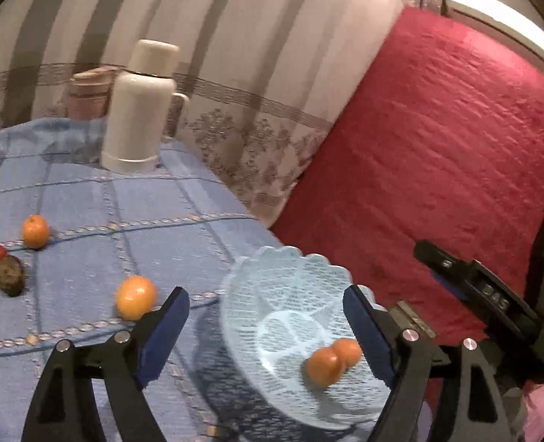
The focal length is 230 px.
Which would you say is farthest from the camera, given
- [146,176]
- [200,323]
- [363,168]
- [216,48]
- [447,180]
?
[363,168]

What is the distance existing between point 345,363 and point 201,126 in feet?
2.18

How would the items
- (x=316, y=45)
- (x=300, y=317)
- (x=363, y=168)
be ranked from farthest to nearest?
(x=363, y=168) > (x=316, y=45) > (x=300, y=317)

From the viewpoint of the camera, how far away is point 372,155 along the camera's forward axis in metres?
0.96

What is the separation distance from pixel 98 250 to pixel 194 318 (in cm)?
14.0

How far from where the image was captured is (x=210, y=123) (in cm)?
61.7

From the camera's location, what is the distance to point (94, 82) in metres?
0.24

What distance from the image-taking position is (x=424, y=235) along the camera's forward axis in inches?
31.52

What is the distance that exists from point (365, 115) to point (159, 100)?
98.3cm

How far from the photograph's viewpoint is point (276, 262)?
27.4 cm

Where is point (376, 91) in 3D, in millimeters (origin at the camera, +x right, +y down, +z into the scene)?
(532, -653, 943)

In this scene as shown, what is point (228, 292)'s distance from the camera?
0.646ft

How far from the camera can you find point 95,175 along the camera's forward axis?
310 mm

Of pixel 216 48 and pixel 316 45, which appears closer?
pixel 216 48

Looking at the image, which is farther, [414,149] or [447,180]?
[414,149]

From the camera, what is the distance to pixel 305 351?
228 mm

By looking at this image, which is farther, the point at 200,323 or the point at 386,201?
the point at 386,201

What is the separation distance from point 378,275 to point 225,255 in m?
0.82

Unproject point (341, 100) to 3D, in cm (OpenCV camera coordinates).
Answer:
(34.4, -59.3, 99.0)

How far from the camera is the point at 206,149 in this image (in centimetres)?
66.0

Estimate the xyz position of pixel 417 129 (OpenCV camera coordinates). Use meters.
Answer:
(0.655, -0.414, 0.830)

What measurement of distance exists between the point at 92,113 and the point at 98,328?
0.35 metres

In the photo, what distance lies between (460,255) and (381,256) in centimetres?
36.2
